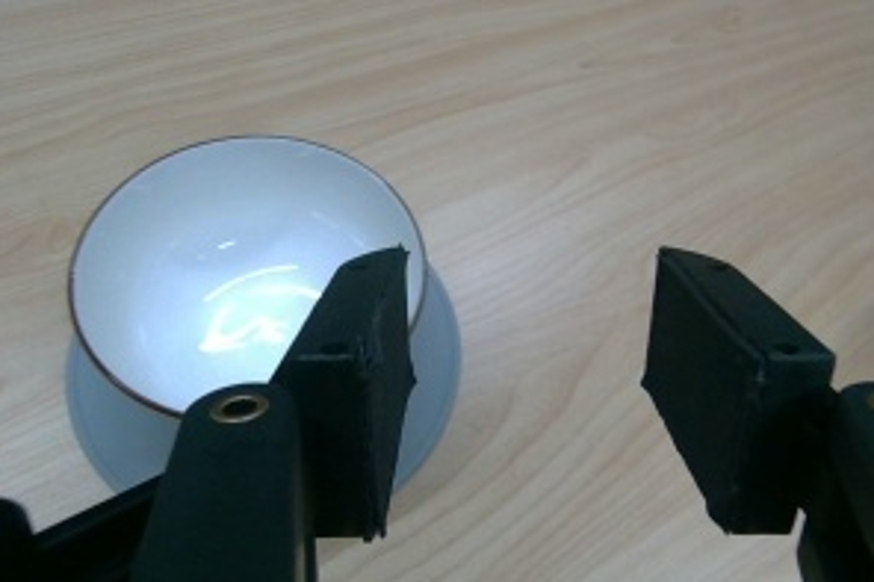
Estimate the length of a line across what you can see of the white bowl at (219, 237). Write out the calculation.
True size ≈ 11.2 cm
Edges: (78, 324), (395, 195)
Apparent size = √((395 − 78)² + (324 − 195)²) = 342 px
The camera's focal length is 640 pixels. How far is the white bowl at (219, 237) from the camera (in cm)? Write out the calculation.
Distance = focal length × true size ÷ apparent size = 640 × 11.2 ÷ 342 = 21.0 cm
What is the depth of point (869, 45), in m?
0.46
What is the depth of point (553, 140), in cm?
36.2
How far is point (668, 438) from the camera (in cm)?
29.0
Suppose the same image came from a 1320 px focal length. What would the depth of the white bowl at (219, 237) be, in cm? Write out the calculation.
Distance = focal length × true size ÷ apparent size = 1320 × 11.2 ÷ 342 = 43.2 cm
